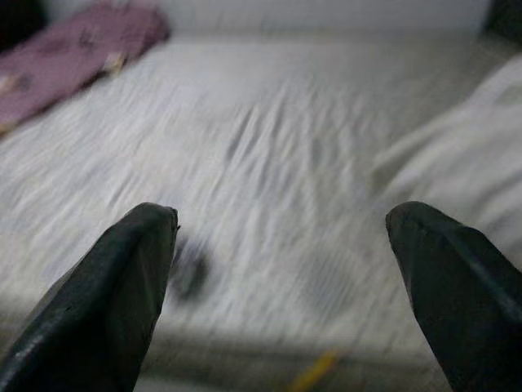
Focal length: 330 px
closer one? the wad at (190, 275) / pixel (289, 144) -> the wad at (190, 275)
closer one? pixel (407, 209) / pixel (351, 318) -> pixel (407, 209)
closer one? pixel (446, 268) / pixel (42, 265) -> pixel (446, 268)
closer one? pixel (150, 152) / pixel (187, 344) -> pixel (187, 344)
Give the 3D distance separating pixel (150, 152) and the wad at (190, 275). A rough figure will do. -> 32 cm
